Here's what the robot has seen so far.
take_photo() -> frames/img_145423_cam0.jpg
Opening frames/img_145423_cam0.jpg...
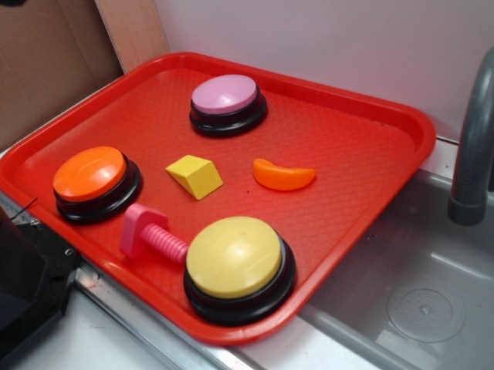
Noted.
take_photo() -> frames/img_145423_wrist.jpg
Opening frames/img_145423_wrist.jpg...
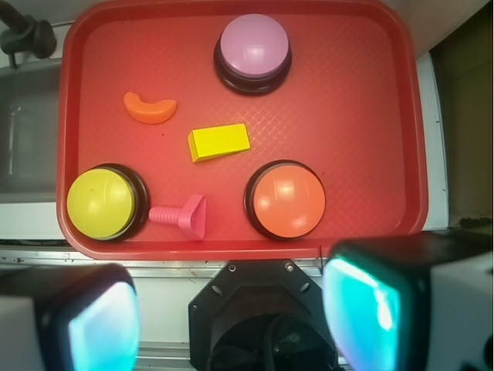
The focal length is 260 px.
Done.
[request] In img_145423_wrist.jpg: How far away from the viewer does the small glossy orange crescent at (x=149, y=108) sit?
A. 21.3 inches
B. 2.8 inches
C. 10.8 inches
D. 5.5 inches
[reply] C
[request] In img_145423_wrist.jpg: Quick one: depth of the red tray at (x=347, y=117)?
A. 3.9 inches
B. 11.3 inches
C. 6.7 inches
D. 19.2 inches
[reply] B
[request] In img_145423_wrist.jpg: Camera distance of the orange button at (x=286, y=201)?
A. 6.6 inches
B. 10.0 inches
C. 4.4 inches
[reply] B
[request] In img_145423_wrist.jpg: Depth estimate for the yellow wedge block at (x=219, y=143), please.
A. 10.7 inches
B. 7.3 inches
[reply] A
